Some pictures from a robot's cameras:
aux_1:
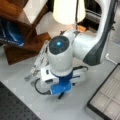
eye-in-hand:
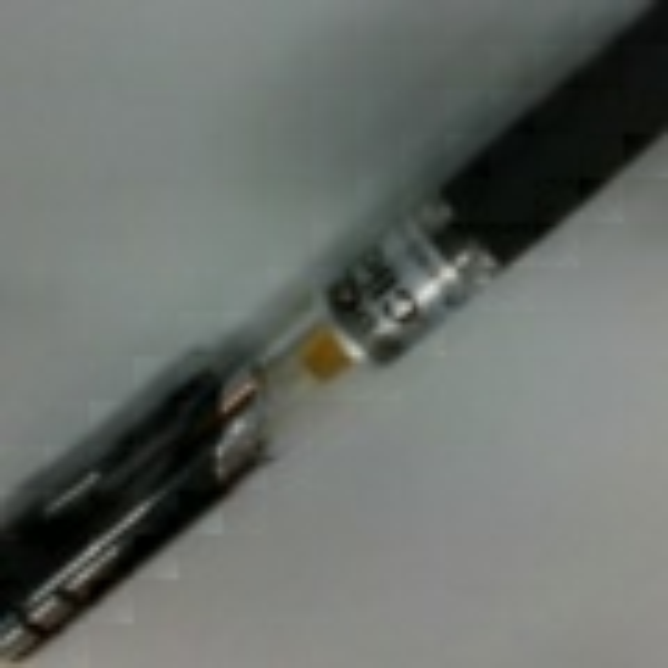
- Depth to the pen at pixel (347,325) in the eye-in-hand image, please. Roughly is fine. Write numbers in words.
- ninety-five millimetres
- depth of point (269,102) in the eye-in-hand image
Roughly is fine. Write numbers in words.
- ninety-five millimetres
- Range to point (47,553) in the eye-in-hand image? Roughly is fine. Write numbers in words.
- one hundred eleven millimetres
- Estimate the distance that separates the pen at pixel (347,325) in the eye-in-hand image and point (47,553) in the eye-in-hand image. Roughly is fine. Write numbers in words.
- fifty-two millimetres
